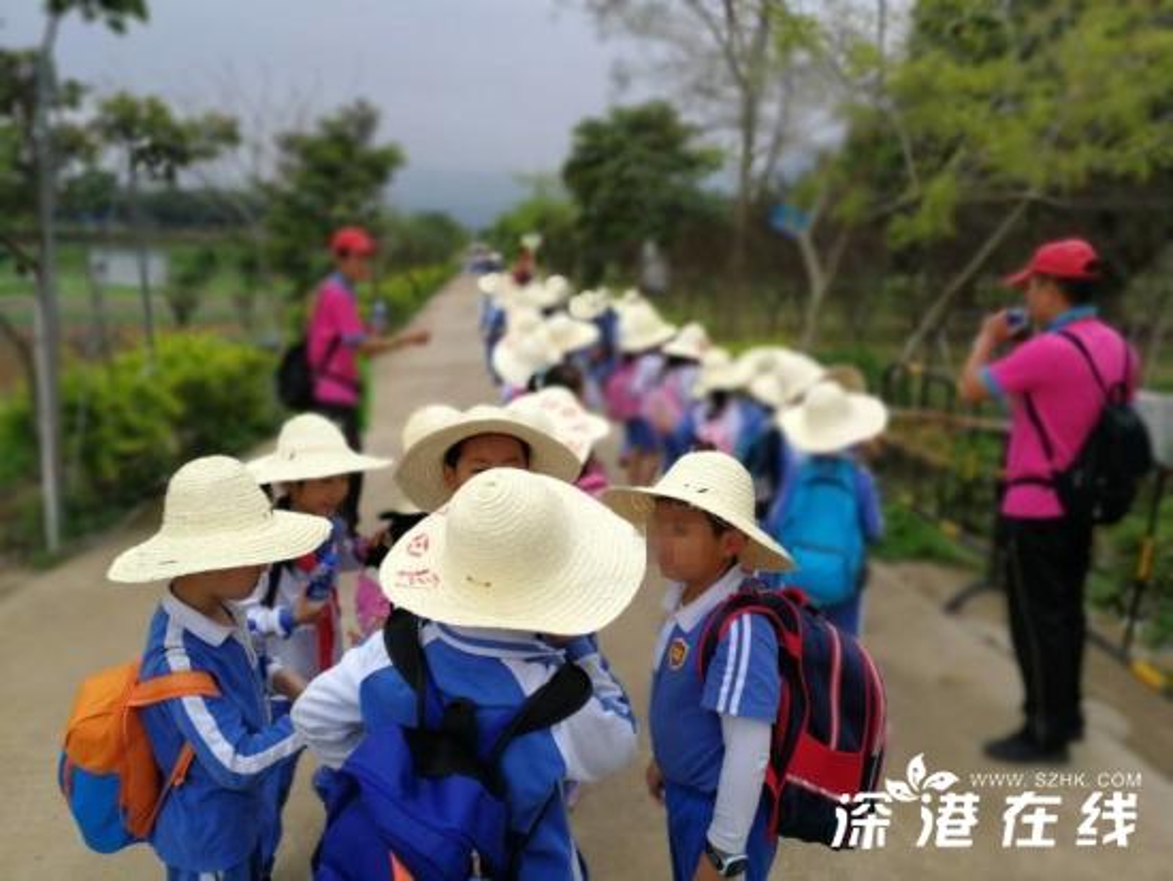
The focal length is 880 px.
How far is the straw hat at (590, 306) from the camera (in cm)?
748.0
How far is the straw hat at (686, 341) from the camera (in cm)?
514.3
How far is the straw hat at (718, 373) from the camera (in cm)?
455.5
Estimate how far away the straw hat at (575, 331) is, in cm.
558.2
